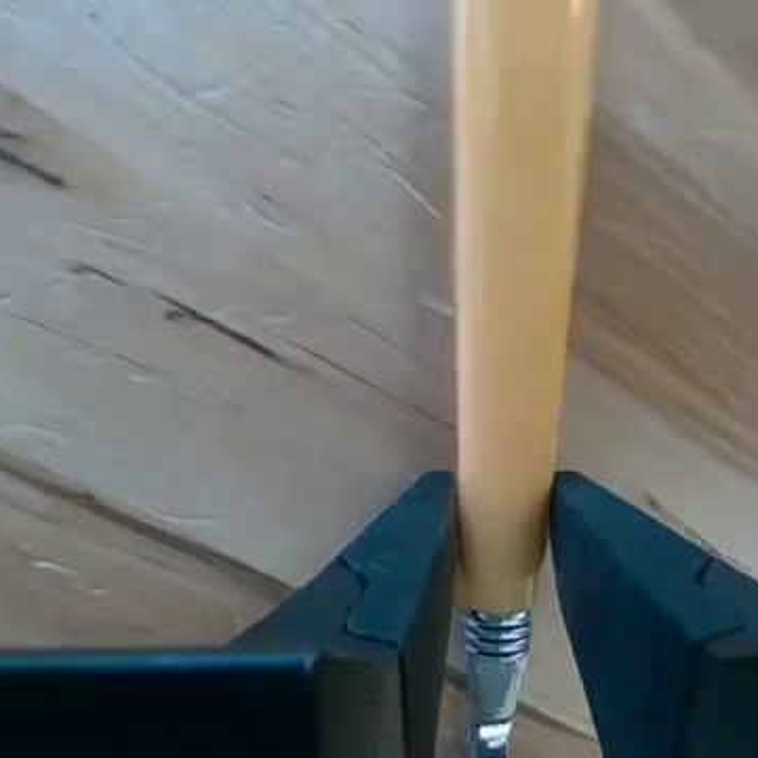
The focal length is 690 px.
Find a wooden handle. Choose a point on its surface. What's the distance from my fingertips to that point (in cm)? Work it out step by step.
Where the fingertips would meet: at (509, 498), depth ≈ 10.9 cm
Wooden handle: at (523, 38), depth ≈ 7.4 cm
Ahead = object depth − fingertip depth = 7.4 − 10.9 = -3.5 cm
Right of the fingertips ≈ -0.2 cm
Down from the fingertips ≈ -5.5 cm
Total distance = √(ahead² + right² + down²) = √((-3.5)² + (-0.2)² + (-5.5)²) = 6.5 cm
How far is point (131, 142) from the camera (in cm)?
8.2
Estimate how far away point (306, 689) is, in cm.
3.5
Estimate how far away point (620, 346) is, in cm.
10.6
